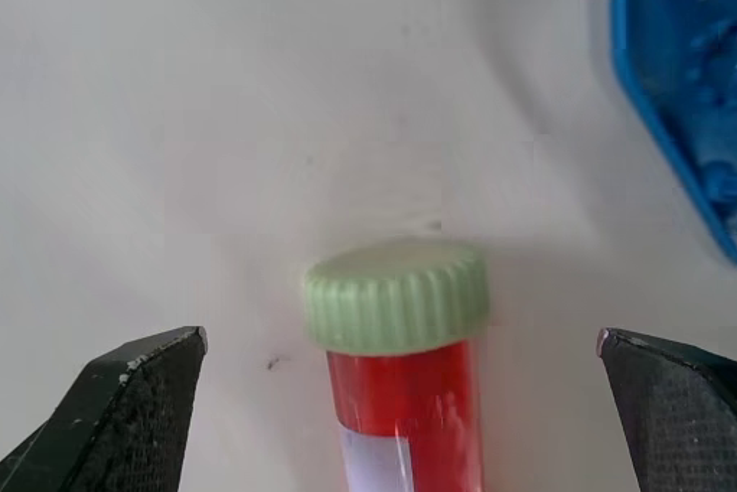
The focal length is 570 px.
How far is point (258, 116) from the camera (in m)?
0.11
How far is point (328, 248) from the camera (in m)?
0.12
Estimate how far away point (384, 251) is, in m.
0.11
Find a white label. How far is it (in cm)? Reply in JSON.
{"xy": [380, 475], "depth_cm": 11.0}
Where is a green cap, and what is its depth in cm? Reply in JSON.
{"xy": [398, 296], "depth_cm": 9.8}
